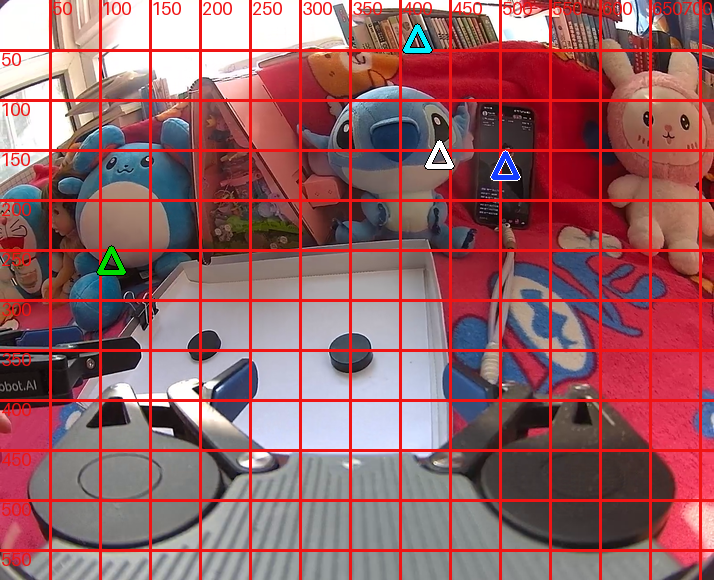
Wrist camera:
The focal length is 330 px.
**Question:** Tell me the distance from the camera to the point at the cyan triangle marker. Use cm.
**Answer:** Maybe 38.4 cm.

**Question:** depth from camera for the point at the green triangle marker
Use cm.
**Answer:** The depth is 38.4 cm.

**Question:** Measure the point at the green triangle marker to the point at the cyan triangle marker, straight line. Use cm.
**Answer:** My estimate is 55.0 cm.

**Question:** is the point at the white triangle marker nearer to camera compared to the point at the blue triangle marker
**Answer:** Yes.

